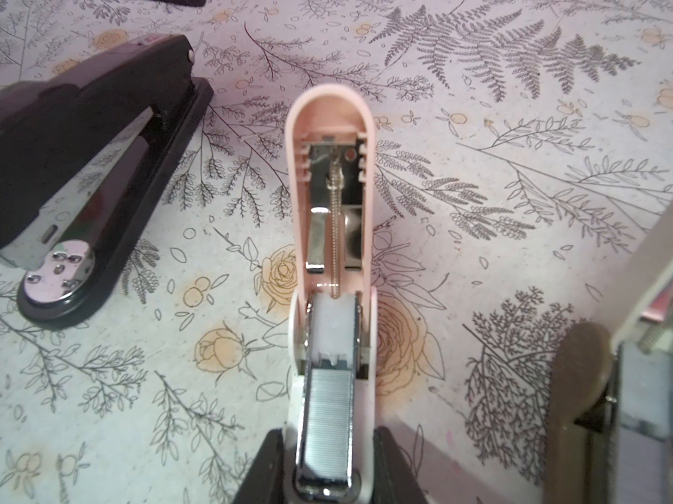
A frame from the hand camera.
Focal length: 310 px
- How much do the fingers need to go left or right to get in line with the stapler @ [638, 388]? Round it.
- 8 centimeters right
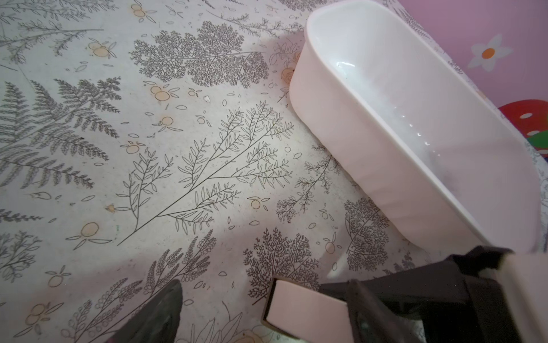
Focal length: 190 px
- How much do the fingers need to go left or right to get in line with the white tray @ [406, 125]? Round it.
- 19 centimeters right
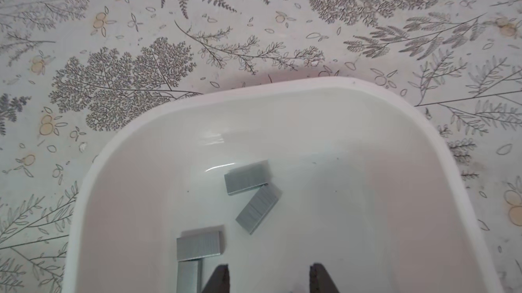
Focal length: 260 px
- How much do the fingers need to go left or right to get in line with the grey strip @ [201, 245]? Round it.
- 4 centimeters left
